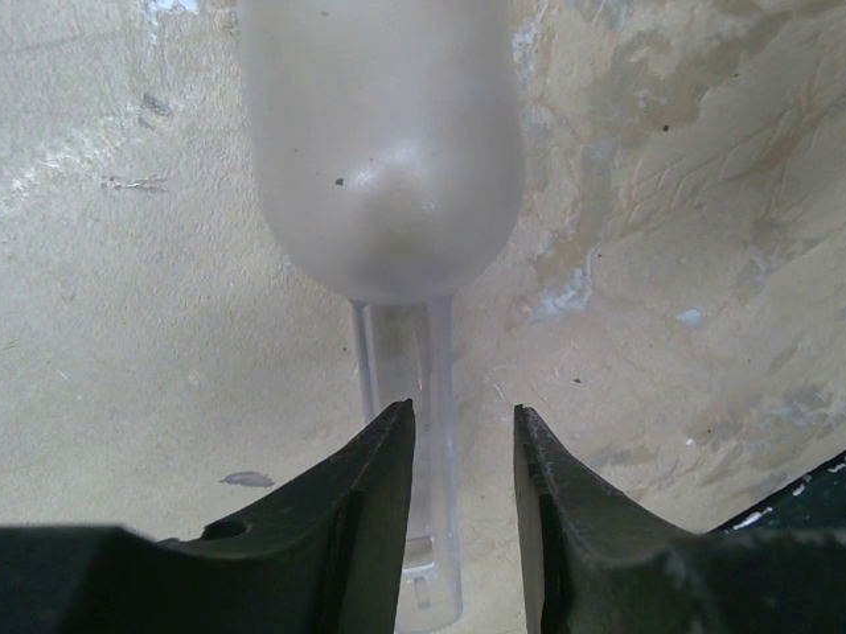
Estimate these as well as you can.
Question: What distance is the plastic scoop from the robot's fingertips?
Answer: 8.5 cm

